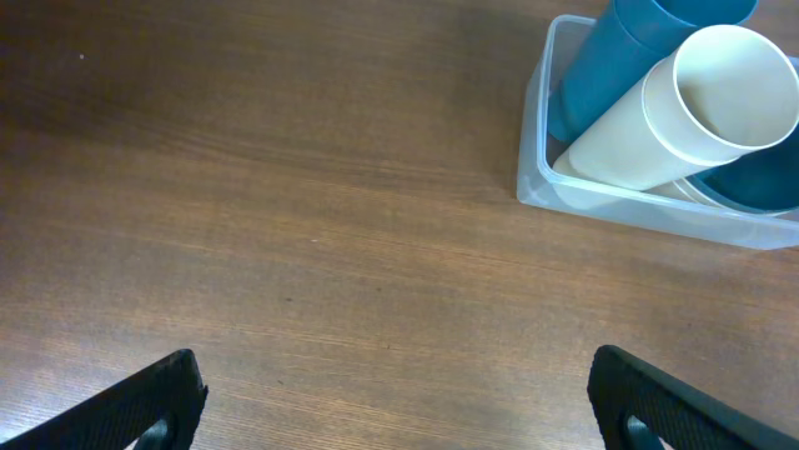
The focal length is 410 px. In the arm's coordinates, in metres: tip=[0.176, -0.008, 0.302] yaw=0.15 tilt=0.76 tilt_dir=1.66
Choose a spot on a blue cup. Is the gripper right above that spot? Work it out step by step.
Blue cup: at (642, 29)
Going straight down, the gripper lands at: (377, 356)
Offset right in the image ≈ 0.188 m
Offset up in the image ≈ 0.236 m
Image right, in the arm's axes = (cos(yaw), sin(yaw)) = (cos(0.15), sin(0.15)) = (0.989, 0.149)
Image up, in the arm's axes = (-sin(yaw), cos(yaw)) = (-0.149, 0.989)
Move = offset right * image right + offset up * image up = 0.188 * (0.989, 0.149) + 0.236 * (-0.149, 0.989) = (0.151, 0.261) m
Target = tip + move = (0.176, -0.008) + (0.151, 0.261) = (0.327, 0.253) m
Distance to move = sqrt(0.151^2 + 0.261^2) = 0.302 m
Lined up (within 0.02 m)? 0.302 >= 0.02, so no
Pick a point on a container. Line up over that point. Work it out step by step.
Container: at (547, 189)
Going straight down, the gripper lands at: (377, 356)
Offset right in the image ≈ 0.159 m
Offset up in the image ≈ 0.156 m
Image right, in the arm's axes = (cos(yaw), sin(yaw)) = (cos(0.15), sin(0.15)) = (0.989, 0.149)
Image up, in the arm's axes = (-sin(yaw), cos(yaw)) = (-0.149, 0.989)
Move = offset right * image right + offset up * image up = 0.159 * (0.989, 0.149) + 0.156 * (-0.149, 0.989) = (0.134, 0.178) m
Target = tip + move = (0.176, -0.008) + (0.134, 0.178) = (0.310, 0.170) m
Distance to move = sqrt(0.134^2 + 0.178^2) = 0.223 m
Lined up before the move (within 0.02 m)? 0.223 >= 0.02, so no
